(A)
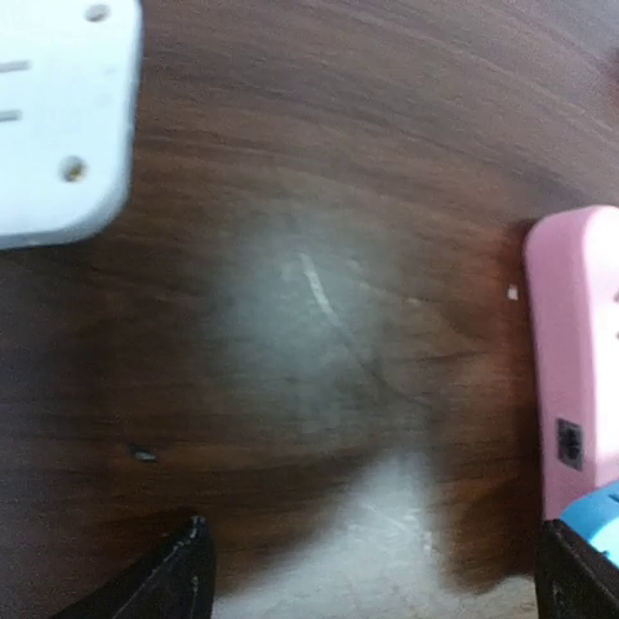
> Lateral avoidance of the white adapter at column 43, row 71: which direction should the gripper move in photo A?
right
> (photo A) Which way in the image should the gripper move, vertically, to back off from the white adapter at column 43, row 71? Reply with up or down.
down
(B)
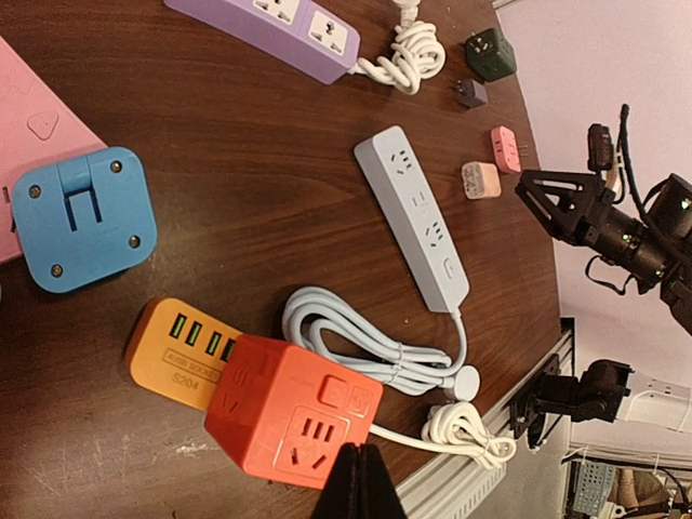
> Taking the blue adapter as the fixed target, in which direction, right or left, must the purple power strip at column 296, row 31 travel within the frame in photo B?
left
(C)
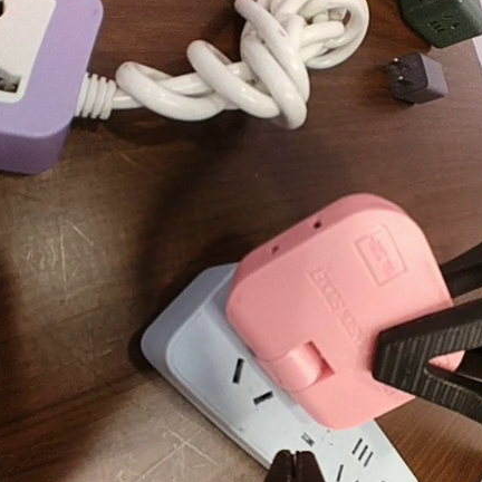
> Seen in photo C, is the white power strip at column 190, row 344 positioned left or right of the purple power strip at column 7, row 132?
right
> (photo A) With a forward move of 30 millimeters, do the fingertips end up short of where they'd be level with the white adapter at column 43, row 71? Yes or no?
no
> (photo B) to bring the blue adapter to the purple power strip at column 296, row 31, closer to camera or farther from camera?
farther
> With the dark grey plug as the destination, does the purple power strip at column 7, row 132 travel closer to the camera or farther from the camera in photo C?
farther
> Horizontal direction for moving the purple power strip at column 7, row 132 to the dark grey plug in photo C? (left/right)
right
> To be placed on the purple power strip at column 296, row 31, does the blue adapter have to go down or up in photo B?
up
